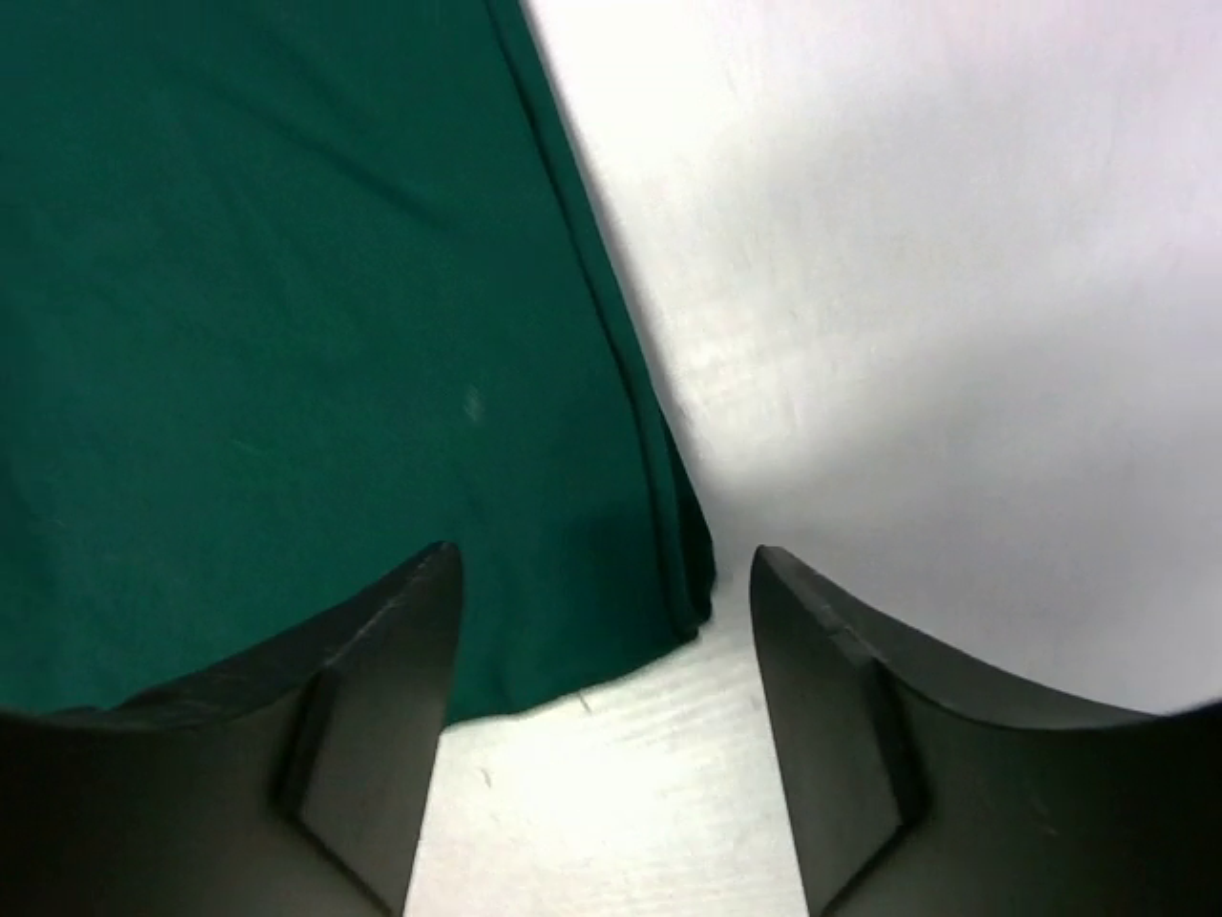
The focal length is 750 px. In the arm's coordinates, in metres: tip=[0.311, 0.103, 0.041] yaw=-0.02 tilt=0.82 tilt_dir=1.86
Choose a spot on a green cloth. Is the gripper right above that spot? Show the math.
Green cloth: at (316, 333)
Where the gripper would land: (643, 517)
Error right in the image ≈ -0.093 m
Error up in the image ≈ 0.047 m
Image right, in the arm's axes = (cos(yaw), sin(yaw)) = (cos(-0.02), sin(-0.02)) = (1.000, -0.020)
Image up, in the arm's axes = (-sin(yaw), cos(yaw)) = (0.020, 1.000)
Move = error right · image right + error up · image up = -0.093 · (1.000, -0.020) + 0.047 · (0.020, 1.000) = (-0.092, 0.049) m
Target = tip + move = (0.311, 0.103) + (-0.092, 0.049) = (0.219, 0.152) m
Distance to move = √((-0.092)² + 0.049²) = 0.104 m
Lined up (within 0.02 m)? 0.104 ≥ 0.02, so no
